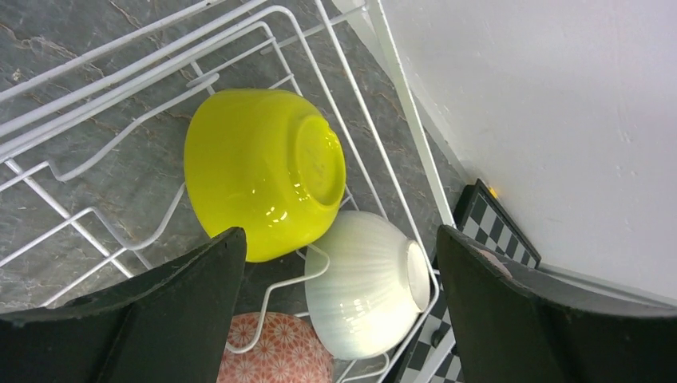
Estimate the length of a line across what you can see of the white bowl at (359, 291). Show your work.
True size: about 9.6 cm
Edges: (318, 335), (406, 237)
Size in the image = sqrt((406 - 318)^2 + (335 - 237)^2) = 132 px
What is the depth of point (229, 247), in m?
0.128
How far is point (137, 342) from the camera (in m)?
0.071
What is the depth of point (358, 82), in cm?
34.0
